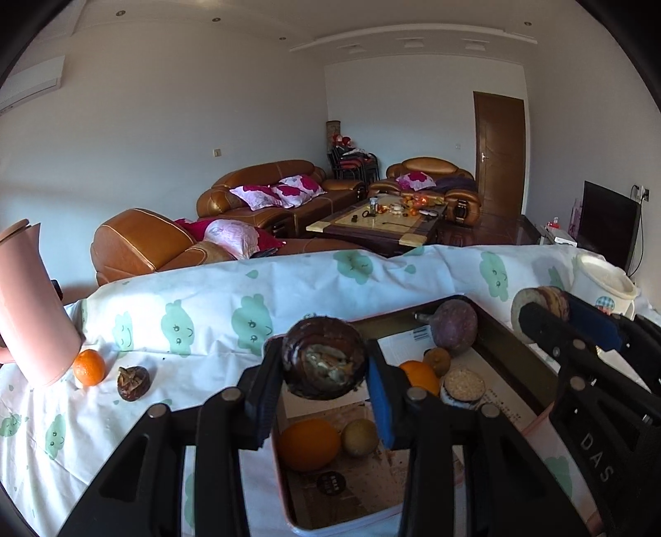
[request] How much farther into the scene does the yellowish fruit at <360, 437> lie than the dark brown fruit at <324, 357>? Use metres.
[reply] 0.04 metres
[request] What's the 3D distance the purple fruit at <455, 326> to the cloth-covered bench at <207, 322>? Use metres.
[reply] 0.24 metres
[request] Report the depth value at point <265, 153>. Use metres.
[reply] 2.98 metres
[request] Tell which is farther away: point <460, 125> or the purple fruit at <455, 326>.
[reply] Point <460, 125>
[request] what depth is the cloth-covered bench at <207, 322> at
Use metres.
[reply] 0.25 metres
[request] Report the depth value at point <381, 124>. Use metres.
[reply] 3.61 metres
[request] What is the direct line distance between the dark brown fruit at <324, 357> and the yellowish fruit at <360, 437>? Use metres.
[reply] 0.08 metres
